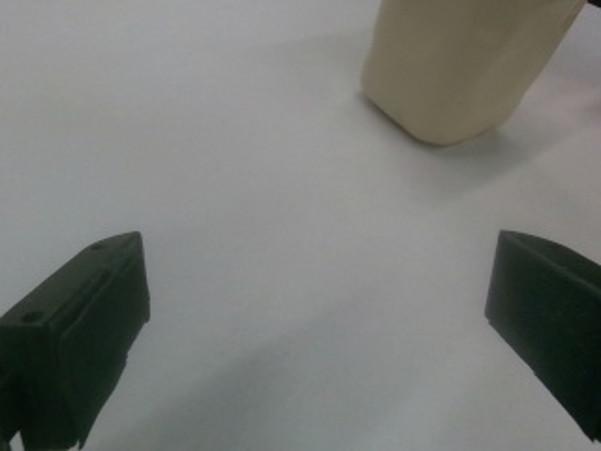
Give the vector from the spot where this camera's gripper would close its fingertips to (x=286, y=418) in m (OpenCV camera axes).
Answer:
(-0.009, 0.056, 0.019)

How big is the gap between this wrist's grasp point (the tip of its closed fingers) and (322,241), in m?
0.072

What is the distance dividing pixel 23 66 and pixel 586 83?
42.8cm

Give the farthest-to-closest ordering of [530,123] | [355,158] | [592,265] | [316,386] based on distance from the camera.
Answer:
[530,123] → [355,158] → [316,386] → [592,265]

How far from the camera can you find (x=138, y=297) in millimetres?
84

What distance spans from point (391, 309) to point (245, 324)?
6.0 centimetres

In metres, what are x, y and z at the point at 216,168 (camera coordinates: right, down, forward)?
(-0.043, -0.029, 0.204)

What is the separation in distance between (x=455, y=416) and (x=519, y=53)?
175 millimetres

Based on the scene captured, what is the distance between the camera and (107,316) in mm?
72

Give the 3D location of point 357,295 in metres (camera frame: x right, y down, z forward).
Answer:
(0.023, 0.029, 0.169)

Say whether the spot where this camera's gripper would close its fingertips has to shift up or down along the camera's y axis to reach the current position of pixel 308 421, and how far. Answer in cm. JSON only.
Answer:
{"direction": "down", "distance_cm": 5.7}

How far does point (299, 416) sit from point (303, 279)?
5.4cm

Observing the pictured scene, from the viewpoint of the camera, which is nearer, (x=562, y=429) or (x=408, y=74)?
(x=562, y=429)

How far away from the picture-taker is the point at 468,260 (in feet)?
0.635

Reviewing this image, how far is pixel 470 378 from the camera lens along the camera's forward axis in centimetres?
15.3

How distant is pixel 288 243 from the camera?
180mm

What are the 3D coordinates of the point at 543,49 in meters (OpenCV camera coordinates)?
(0.129, -0.093, 0.222)

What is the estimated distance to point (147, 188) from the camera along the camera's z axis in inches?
7.32

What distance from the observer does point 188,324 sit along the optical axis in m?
0.146

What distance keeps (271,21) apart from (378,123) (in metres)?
0.146

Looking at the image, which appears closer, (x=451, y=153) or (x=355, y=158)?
(x=355, y=158)

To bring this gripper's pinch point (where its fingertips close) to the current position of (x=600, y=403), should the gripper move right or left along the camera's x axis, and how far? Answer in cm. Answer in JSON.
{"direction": "right", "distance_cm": 4.4}

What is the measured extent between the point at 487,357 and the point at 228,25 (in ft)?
0.950

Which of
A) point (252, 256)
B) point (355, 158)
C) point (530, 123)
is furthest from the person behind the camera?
point (530, 123)

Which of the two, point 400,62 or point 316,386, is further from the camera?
point 400,62

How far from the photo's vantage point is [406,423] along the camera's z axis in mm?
138

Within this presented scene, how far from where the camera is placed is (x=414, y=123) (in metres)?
0.241
